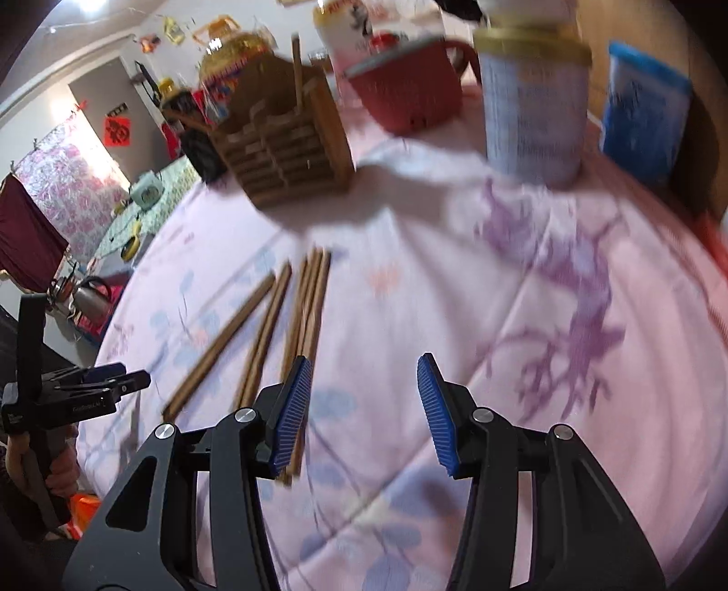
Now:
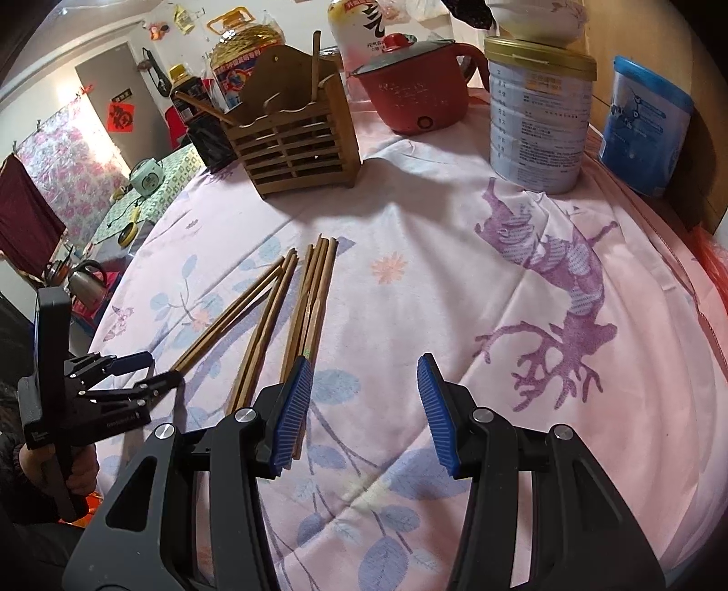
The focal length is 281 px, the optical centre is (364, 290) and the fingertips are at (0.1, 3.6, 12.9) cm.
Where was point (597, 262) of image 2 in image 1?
[603, 261]
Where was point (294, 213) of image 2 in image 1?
[287, 224]
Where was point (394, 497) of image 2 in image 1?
[395, 514]
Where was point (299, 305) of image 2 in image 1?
[294, 320]
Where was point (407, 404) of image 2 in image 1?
[407, 420]
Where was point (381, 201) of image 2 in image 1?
[376, 207]
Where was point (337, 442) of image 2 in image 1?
[336, 460]
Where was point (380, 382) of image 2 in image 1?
[378, 399]
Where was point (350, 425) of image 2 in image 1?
[349, 443]
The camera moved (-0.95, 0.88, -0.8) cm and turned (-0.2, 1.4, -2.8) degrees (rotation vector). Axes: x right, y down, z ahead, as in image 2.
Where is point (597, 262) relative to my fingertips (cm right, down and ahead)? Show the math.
In image 1: (603, 261)
Lens distortion: too large to triangulate
Estimated depth ~ 17.6 cm
Right of the camera ~ 19.8 cm
Down from the camera ~ -2.4 cm
Offset = (right, down, depth) - fingertips = (19.8, -2.4, 17.6) - (0.1, 3.6, 12.9) = (19.7, -6.0, 4.7) cm
Between the fingers? no
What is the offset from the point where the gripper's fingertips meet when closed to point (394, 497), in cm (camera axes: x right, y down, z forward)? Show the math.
In image 1: (395, 514)
Lens distortion: too large to triangulate
Estimated depth ~ 13.7 cm
Right of the camera ~ 1.8 cm
Down from the camera ~ 12.7 cm
Offset = (right, down, depth) - fingertips = (1.8, 12.7, 13.7) - (0.1, 3.6, 12.9) = (1.7, 9.1, 0.8) cm
Between the fingers? no
